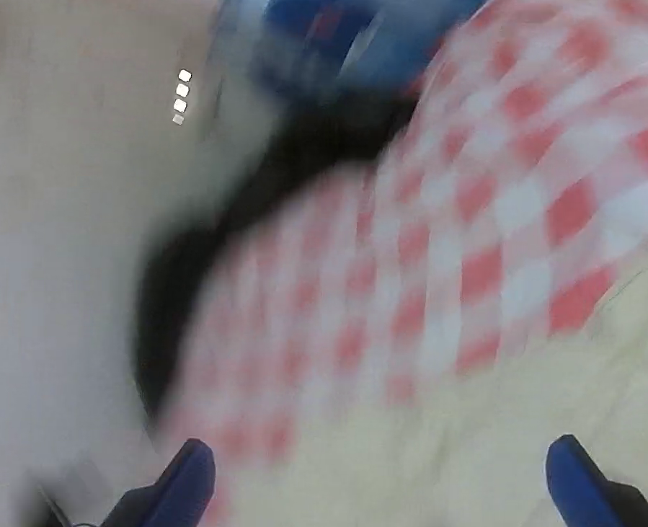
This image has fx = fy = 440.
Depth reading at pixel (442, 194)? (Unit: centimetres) 56.9 cm
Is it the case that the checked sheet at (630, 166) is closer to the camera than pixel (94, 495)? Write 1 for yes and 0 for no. 1
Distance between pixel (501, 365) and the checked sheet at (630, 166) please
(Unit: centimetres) 19.4 cm
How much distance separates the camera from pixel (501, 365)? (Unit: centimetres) 29.9 cm
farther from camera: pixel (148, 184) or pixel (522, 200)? Pixel (148, 184)
